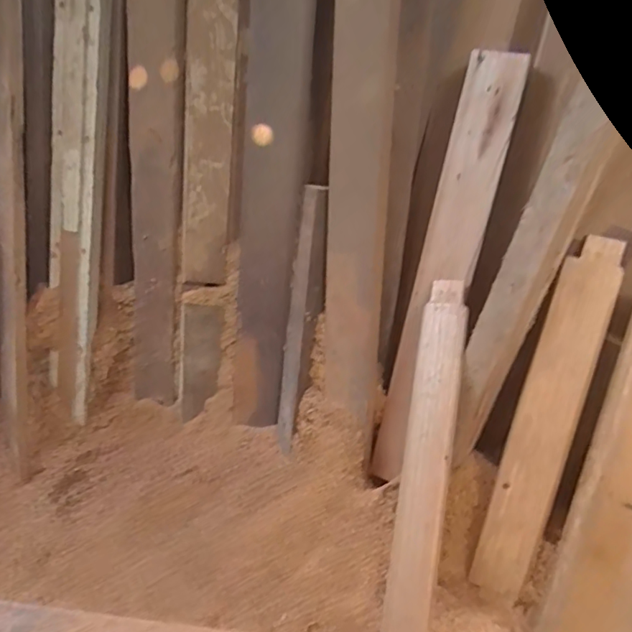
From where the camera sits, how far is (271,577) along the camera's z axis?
107.9 centimetres

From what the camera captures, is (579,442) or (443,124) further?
(443,124)

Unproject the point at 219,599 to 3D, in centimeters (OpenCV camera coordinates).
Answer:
(-20.0, 58.7, 108.0)

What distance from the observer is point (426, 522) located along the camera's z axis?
3.147 ft

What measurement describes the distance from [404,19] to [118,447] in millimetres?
1169

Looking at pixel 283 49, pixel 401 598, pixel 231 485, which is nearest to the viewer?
pixel 401 598

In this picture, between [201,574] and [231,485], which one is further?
[231,485]

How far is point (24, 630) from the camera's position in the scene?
65.5cm

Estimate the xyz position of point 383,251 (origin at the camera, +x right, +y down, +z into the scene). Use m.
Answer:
(0.144, -0.138, 1.103)

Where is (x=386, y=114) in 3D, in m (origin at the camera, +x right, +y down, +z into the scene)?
(0.139, -0.401, 1.036)

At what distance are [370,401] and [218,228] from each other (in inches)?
20.75

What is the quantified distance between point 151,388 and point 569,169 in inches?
41.14

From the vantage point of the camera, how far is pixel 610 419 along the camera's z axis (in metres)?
0.919

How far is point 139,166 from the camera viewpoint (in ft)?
4.025

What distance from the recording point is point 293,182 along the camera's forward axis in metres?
1.158

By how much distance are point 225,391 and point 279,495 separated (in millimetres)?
279

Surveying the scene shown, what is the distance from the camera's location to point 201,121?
1.129m

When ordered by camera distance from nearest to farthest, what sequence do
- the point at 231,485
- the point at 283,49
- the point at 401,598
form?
the point at 401,598, the point at 283,49, the point at 231,485

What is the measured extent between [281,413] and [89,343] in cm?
49.7

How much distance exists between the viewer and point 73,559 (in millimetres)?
1193

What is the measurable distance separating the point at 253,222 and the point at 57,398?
2.185ft

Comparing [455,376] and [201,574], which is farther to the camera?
[201,574]

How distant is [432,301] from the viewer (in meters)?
1.085
